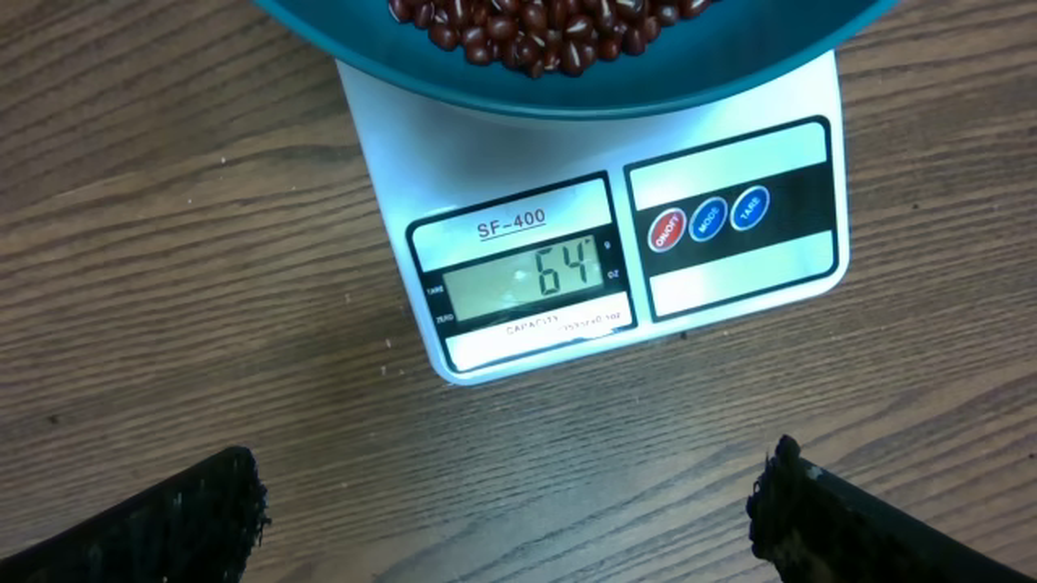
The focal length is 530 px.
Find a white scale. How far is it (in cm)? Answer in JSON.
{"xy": [592, 235], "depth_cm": 17.6}
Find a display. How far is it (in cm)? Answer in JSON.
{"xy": [556, 269], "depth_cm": 17.9}
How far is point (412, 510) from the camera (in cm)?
21.3
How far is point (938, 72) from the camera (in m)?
0.188
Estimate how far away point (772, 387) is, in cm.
20.9
